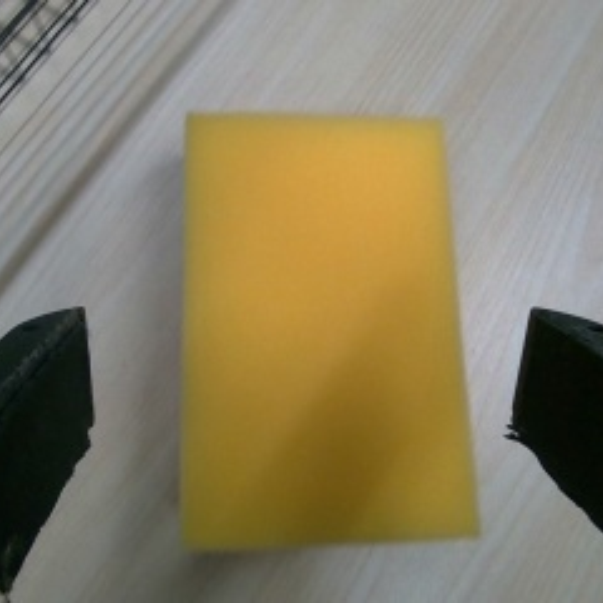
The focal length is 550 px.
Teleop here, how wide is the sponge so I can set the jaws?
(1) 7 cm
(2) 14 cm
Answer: 1
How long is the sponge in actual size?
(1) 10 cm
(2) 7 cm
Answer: 1
